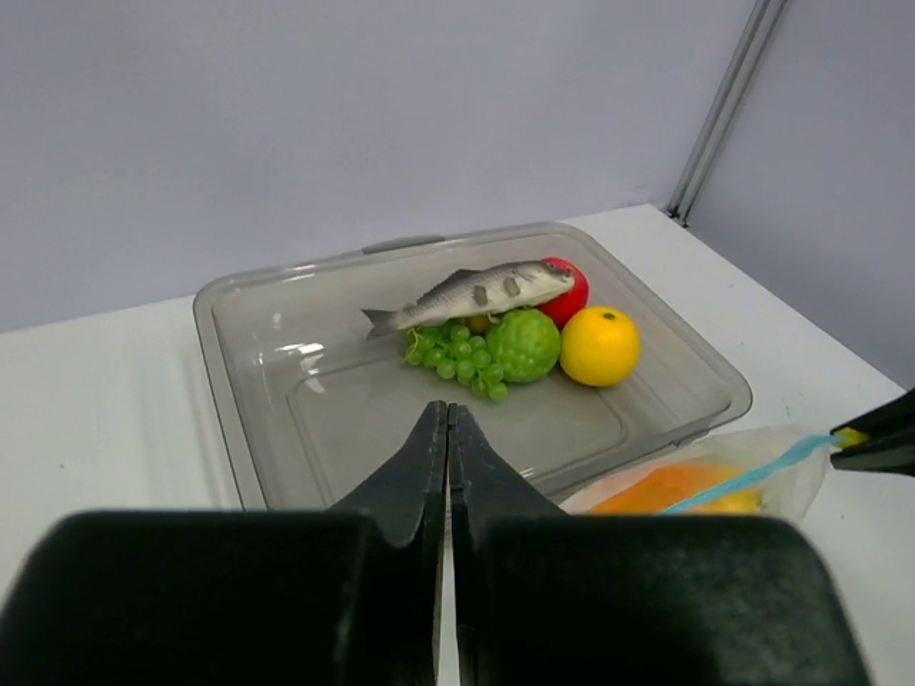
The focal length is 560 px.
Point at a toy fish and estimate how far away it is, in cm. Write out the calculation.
Location: (506, 286)
Opposite edges: (366, 314), (572, 273)
Size in pixels = √((572 - 366)² + (314 - 273)²) = 210 px
Actual size ≈ 21.1 cm
Distance = focal length × actual size / size in pixels = 560 × 21.1 / 210 = 56.3 cm
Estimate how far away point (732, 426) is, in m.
0.57
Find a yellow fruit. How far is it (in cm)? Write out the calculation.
Location: (598, 356)
Opposite edges: (596, 386), (604, 308)
Size in pixels = √((604 - 596)² + (386 - 308)²) = 78 px
Actual size ≈ 7.8 cm
Distance = focal length × actual size / size in pixels = 560 × 7.8 / 78 = 56.0 cm
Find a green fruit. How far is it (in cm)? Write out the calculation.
Location: (525, 342)
Opposite edges: (507, 314), (542, 374)
Size in pixels = √((542 - 507)² + (374 - 314)²) = 69 px
Actual size ≈ 6.9 cm
Distance = focal length × actual size / size in pixels = 560 × 6.9 / 69 = 56.0 cm
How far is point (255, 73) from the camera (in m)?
0.49
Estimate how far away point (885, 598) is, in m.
0.45
